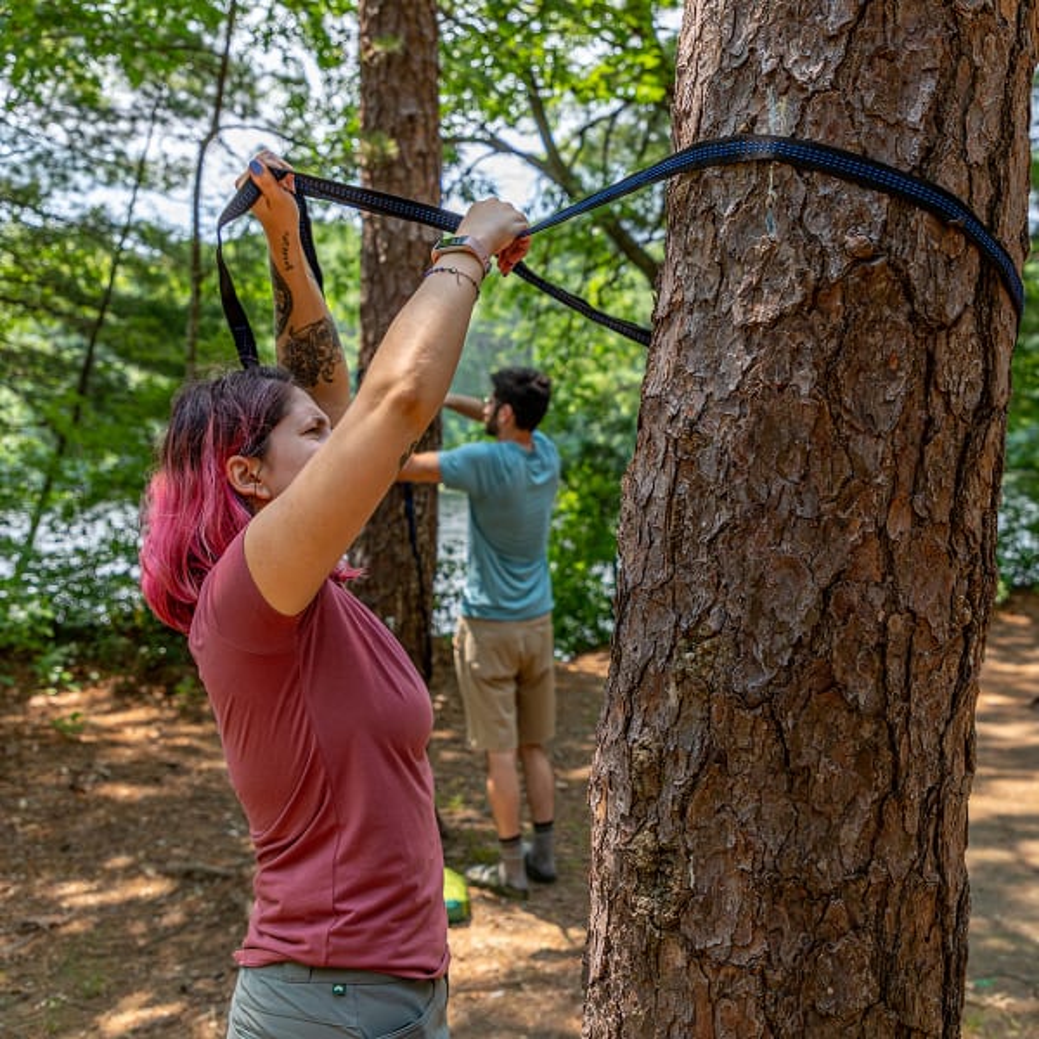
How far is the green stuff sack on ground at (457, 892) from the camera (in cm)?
436.3
